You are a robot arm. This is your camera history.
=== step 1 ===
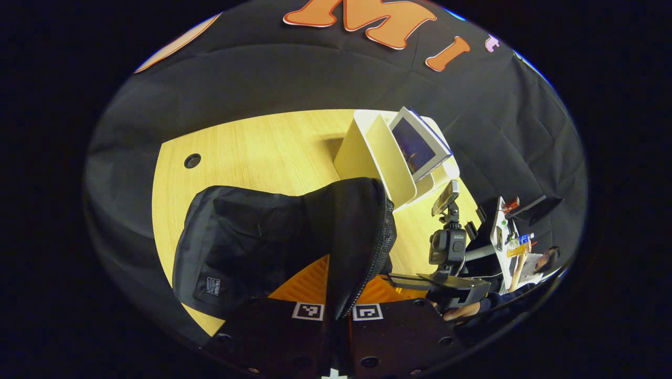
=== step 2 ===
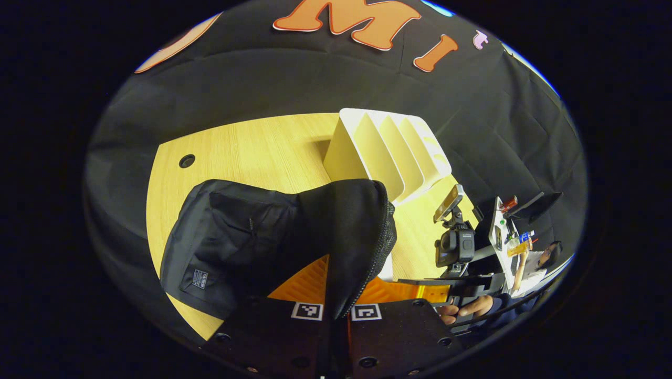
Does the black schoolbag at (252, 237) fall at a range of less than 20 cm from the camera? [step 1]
no
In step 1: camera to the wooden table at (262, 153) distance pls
I'd estimate 42.9 cm.
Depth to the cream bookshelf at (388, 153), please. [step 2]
That's 36.0 cm.
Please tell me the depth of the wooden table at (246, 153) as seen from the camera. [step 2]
Maybe 42.9 cm.
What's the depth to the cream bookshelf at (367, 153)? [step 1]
Estimated at 32.2 cm.
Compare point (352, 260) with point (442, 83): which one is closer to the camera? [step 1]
That's point (352, 260).
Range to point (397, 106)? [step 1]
I'd estimate 60.8 cm.
